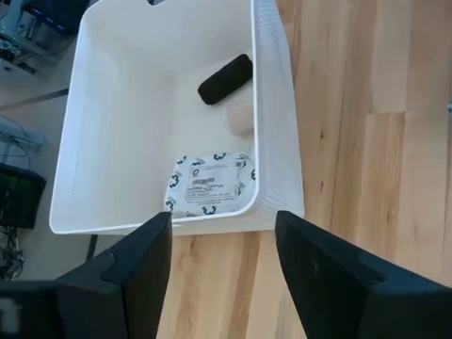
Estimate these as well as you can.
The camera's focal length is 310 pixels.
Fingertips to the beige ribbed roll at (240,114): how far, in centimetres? 43.6 cm
